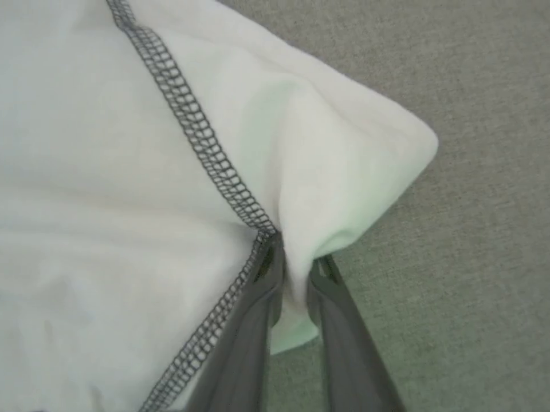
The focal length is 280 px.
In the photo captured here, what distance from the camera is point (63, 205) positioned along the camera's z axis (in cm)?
11.4

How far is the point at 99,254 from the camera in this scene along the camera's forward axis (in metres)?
0.113

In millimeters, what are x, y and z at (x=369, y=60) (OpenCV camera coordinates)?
(48, -74, 140)

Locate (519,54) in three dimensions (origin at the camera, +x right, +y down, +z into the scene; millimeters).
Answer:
(130, -82, 137)

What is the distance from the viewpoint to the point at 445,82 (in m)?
0.137

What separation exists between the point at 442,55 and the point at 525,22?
0.057m

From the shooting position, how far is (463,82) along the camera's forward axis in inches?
5.40

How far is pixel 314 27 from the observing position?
148mm

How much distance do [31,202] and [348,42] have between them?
15.9cm

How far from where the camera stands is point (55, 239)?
0.377 feet

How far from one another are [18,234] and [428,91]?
0.192 metres

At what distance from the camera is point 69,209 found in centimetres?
11.4

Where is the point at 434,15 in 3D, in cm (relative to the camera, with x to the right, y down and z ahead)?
(8.6, -10.4, 14.4)

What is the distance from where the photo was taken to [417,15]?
145 mm

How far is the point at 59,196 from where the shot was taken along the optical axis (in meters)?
0.113
